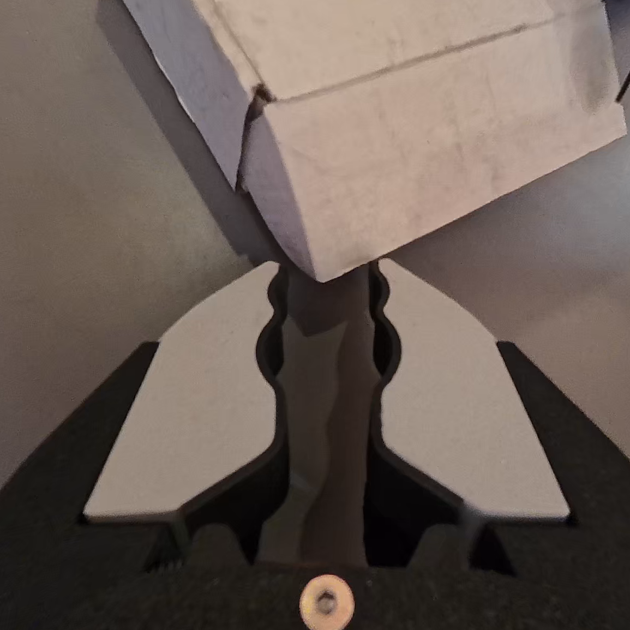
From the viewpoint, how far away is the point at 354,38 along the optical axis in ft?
0.406

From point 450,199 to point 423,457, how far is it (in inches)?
3.86

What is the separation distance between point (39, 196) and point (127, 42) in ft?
0.229

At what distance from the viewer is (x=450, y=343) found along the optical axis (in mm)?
92

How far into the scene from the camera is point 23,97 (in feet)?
0.490

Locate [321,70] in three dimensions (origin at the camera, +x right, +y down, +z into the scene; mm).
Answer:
(2, -68, 118)

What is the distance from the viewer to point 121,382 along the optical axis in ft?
0.281

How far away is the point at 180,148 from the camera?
0.524ft

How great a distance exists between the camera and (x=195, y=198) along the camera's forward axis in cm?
15.7

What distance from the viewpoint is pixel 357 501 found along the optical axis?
0.481 ft

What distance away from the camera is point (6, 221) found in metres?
0.139

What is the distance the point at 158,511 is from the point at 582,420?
0.229 ft

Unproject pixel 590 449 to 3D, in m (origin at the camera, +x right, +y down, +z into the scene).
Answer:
(0.045, 0.021, 0.070)

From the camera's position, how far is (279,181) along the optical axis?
0.123m

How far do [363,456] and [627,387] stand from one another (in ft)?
0.410

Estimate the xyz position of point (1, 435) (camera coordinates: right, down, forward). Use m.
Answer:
(-0.086, 0.033, 0.127)

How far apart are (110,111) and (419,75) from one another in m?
0.107

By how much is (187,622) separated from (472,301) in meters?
0.154
